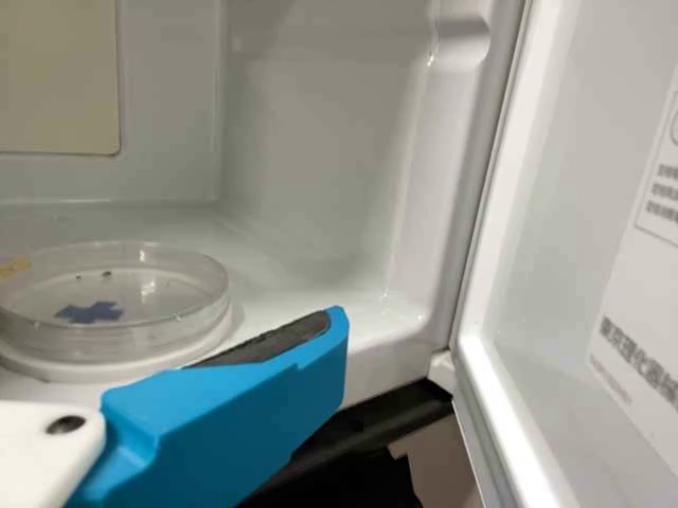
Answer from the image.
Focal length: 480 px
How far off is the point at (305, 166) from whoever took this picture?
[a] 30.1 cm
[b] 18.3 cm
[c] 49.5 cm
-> a
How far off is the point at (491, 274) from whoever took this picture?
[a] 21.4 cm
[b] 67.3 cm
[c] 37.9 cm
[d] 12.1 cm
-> a
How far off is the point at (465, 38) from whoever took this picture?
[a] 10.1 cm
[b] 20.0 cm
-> b
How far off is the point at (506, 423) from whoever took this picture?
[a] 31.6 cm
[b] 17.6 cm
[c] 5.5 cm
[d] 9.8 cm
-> b
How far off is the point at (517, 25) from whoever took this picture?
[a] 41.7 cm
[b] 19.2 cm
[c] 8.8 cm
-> b
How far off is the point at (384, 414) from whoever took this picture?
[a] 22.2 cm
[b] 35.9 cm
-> a
